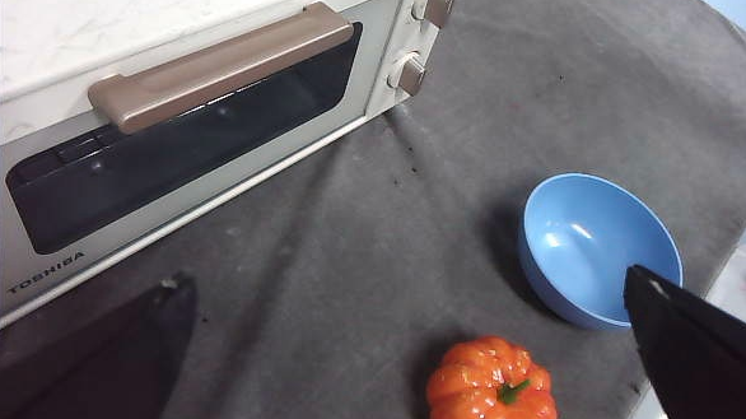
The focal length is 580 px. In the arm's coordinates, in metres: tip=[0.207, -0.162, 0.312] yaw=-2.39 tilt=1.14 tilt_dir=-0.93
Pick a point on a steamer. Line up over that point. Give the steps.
Steamer: pixel (199, 19)
Spot straight below the gripper: below the picture
Error right in the picture ≈ -0.090 m
Error up in the picture ≈ 0.173 m
Picture right, in the arm's axes = (cos(yaw), sin(yaw)) = (cos(-2.39), sin(-2.39)) = (-0.731, -0.683)
Picture up, in the arm's axes = (-sin(yaw), cos(yaw)) = (0.683, -0.731)
Move = error right × picture right + error up × picture up = -0.090 × (-0.731, -0.683) + 0.173 × (0.683, -0.731) = (0.184, -0.065) m
Goal = tip + move = (0.207, -0.162) + (0.184, -0.065) = (0.391, -0.227) m
Distance to move = √(0.184² + (-0.065)²) = 0.195 m
Already lined up (within 0.02 m)? 0.195 ≥ 0.02, so no
